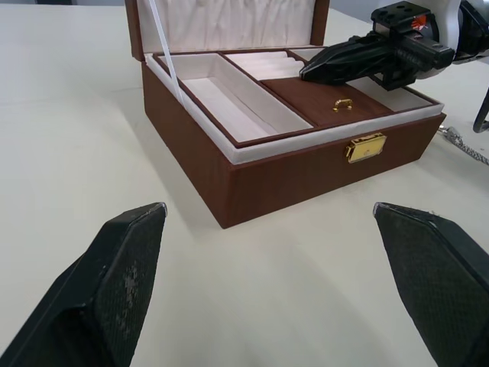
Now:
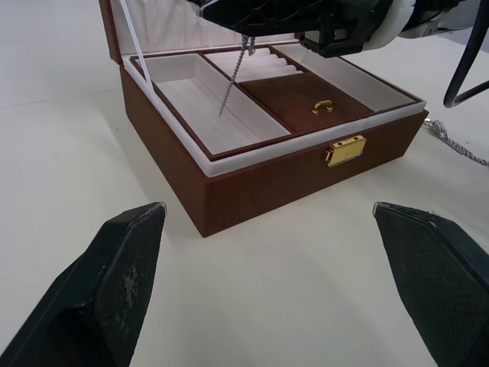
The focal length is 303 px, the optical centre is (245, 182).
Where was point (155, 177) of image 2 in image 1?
[174, 171]
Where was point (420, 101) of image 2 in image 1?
[438, 103]
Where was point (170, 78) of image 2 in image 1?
[190, 76]
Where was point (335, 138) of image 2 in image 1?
[355, 135]
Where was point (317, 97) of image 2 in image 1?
[337, 96]
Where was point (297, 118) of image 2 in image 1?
[319, 114]
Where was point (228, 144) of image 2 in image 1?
[249, 137]
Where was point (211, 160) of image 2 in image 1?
[236, 147]
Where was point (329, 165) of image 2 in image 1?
[350, 161]
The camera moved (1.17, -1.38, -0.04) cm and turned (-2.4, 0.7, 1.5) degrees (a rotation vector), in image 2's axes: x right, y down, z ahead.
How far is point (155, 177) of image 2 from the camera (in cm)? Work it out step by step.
Same point in image 1: (174, 171)
Lens distortion: small
Corrected for the turn = (174, 171) rotated by (2.4, -0.7, -1.5) degrees = (169, 160)
Shift in y = 160 - 177 = -17 px
Pixels from centre = 160 - 182 = -22 px
Depth = (focal length · move down - pixels from centre · move ahead) / shift = (303 · (-1.38) - (-22) · (-0.04)) / (-17) = (-418.14 - 0.88) / (-17) = -419.02 / (-17) = 24.6 cm
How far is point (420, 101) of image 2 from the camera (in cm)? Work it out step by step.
Same point in image 1: (438, 103)
Lens distortion: small
Corrected for the turn = (438, 103) rotated by (2.4, -0.7, -1.5) degrees = (433, 85)
Shift in y = 85 - 101 = -16 px
Pixels from centre = 85 - 182 = -97 px
Depth = (focal length · move down - pixels from centre · move ahead) / shift = (303 · (-1.38) - (-97) · (-0.04)) / (-16) = (-418.14 - 3.88) / (-16) = -422.02 / (-16) = 26.4 cm
